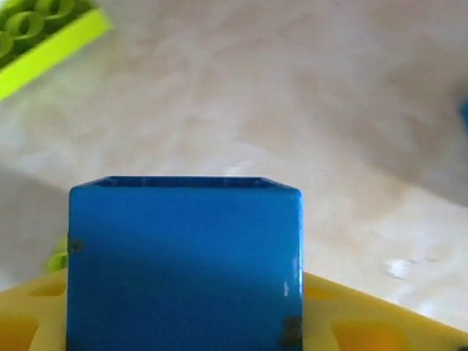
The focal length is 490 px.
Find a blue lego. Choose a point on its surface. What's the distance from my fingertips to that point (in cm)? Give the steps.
Where the fingertips would meet: pixel (184, 294), depth ~ 9.4 cm
Blue lego: pixel (184, 299), depth ~ 6.4 cm
Forward = object depth - fingertip depth = 6.4 - 9.4 = -3.0 cm
Right of the fingertips ~ 0.0 cm
Down from the fingertips ~ -1.0 cm
Total distance = sqrt(forward**2 + right**2 + down**2) = sqrt((-3.0)**2 + 0.0**2 + (-1.0)**2) = 3.2 cm
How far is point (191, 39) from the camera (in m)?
0.226
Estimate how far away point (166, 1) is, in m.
0.233
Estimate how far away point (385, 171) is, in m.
0.196
